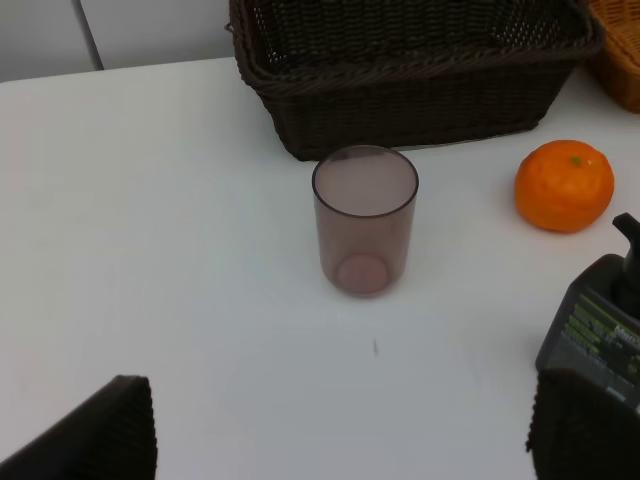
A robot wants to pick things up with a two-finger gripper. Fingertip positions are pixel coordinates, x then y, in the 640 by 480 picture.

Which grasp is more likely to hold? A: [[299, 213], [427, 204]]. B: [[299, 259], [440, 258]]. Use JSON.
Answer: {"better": "A", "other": "slips"}

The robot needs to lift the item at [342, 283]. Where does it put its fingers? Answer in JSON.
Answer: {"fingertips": [[298, 208], [430, 211]]}

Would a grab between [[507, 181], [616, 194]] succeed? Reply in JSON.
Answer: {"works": true}

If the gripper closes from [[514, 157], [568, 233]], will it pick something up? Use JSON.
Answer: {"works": true}

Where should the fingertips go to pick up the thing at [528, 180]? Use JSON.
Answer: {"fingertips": [[505, 173], [621, 207]]}

